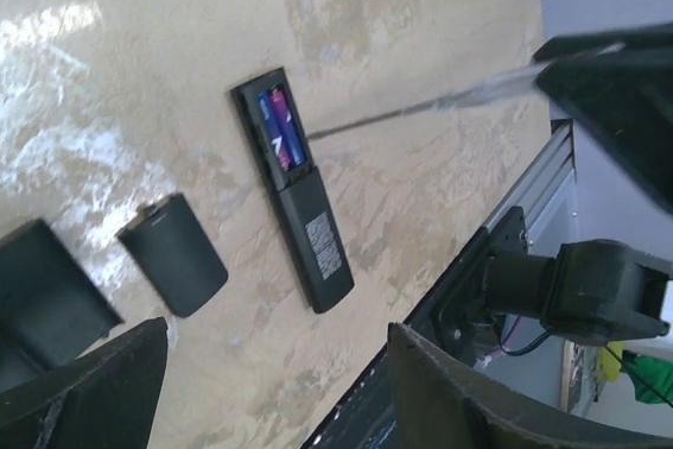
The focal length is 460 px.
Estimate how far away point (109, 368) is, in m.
0.10
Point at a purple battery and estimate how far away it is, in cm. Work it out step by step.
Pixel: (284, 115)
Edges: (274, 88), (299, 164)
Apparent span = √((299 - 274)² + (164 - 88)²) = 80 px
Real span ≈ 4.5 cm
Distance = focal length · real span / apparent span = 460 · 4.5 / 80 = 25.9 cm
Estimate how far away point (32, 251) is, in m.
0.19
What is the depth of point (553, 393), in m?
0.72
